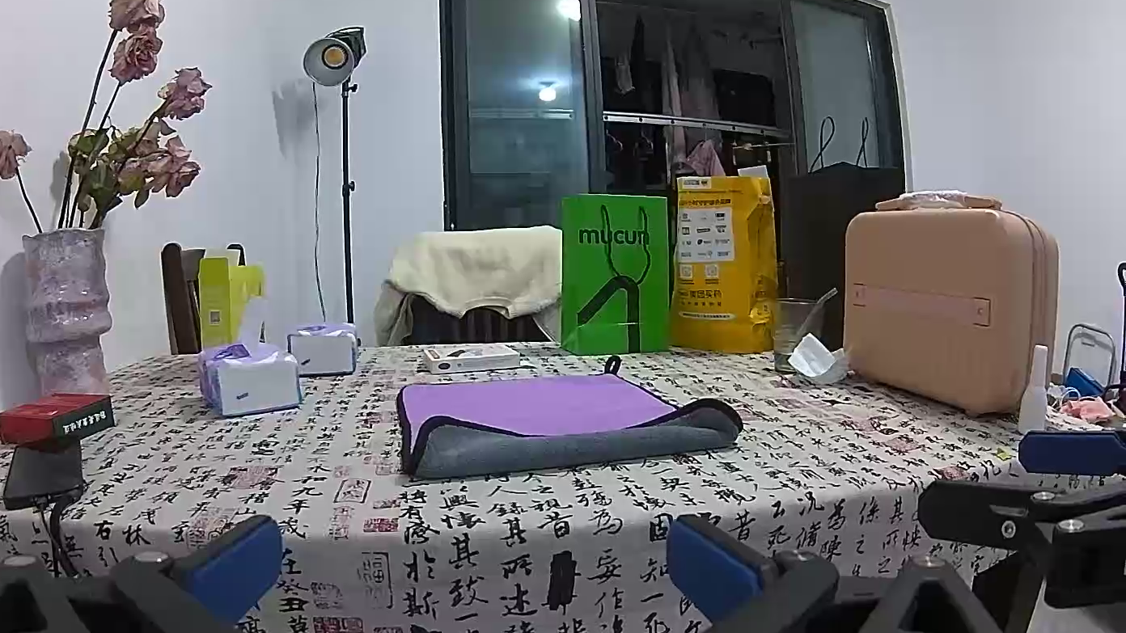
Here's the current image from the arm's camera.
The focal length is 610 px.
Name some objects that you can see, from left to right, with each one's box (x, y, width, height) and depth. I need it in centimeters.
- black smartphone: [3, 439, 84, 71], 40.7 cm
- flower vase: [23, 229, 89, 166], 66.0 cm
- tissue pack: [197, 342, 106, 74], 63.4 cm
- yellow bag: [197, 251, 68, 97], 80.4 cm
- tissue pack: [287, 323, 71, 53], 85.8 cm
- black floor lamp: [303, 27, 63, 296], 187.4 cm
- green paper bag: [561, 194, 110, 161], 99.0 cm
- yellow bag: [671, 176, 106, 177], 96.3 cm
- crumpled white tissue: [789, 333, 60, 52], 72.5 cm
- pink suitcase: [844, 208, 214, 207], 53.7 cm

